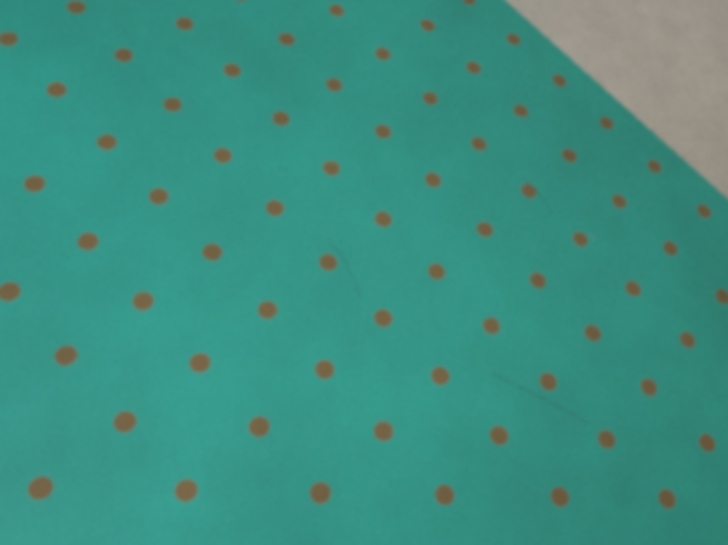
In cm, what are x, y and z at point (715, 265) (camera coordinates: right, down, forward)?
(13.7, -0.3, 25.5)

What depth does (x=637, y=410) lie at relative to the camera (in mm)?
223

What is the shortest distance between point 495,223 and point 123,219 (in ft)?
0.419

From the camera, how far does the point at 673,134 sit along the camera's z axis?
1218 millimetres

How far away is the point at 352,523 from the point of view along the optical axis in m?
0.192

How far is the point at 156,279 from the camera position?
0.215 m

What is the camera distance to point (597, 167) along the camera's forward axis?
26.6cm

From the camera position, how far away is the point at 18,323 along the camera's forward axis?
0.663 ft

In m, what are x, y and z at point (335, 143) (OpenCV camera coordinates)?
(-0.010, -0.047, 0.249)

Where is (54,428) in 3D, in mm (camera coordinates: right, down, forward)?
(-86, 44, 191)

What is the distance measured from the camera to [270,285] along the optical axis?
0.723 ft

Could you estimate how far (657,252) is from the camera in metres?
0.253

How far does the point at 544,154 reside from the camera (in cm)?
26.4
